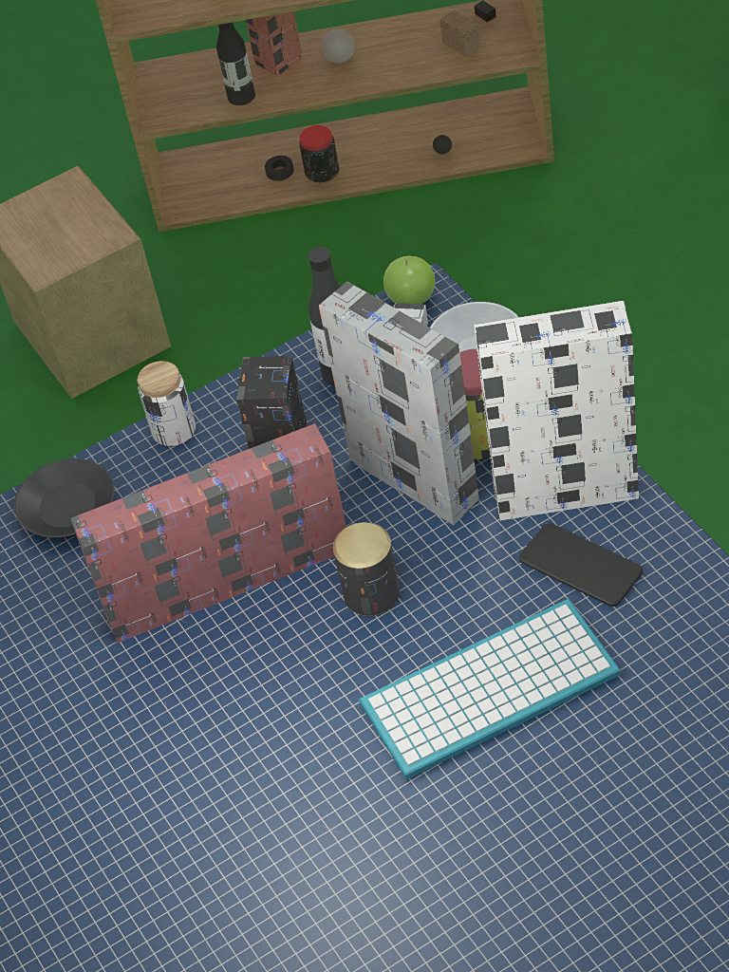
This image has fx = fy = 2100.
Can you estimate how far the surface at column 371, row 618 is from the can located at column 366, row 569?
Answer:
0.3ft
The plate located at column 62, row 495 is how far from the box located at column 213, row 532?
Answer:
1.1ft
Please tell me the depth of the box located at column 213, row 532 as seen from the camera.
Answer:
8.7ft
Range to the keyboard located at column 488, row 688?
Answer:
8.6ft
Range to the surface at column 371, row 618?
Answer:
8.9ft
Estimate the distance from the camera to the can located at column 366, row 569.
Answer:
8.7ft
